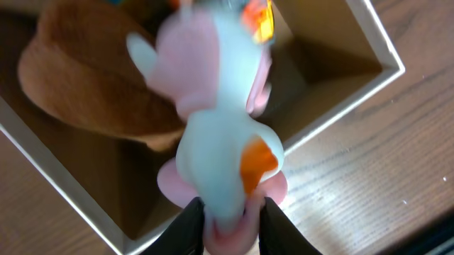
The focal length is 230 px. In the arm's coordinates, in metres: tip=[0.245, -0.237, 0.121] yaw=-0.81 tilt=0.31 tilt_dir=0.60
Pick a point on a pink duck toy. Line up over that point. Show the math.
Pink duck toy: pixel (206, 68)
Going straight down, the gripper lands at: (226, 209)
Error right in the image ≈ -0.008 m
Error up in the image ≈ 0.058 m
Image right, in the arm's axes = (cos(yaw), sin(yaw)) = (cos(-0.81), sin(-0.81)) = (0.689, -0.724)
Image up, in the arm's axes = (-sin(yaw), cos(yaw)) = (0.724, 0.689)
Move = error right * image right + error up * image up = -0.008 * (0.689, -0.724) + 0.058 * (0.724, 0.689) = (0.036, 0.046) m
Goal = tip + move = (0.245, -0.237) + (0.036, 0.046) = (0.281, -0.191) m
Length of the move = sqrt(0.036^2 + 0.046^2) = 0.058 m
Already lined up (within 0.02 m)? 0.058 >= 0.02, so no
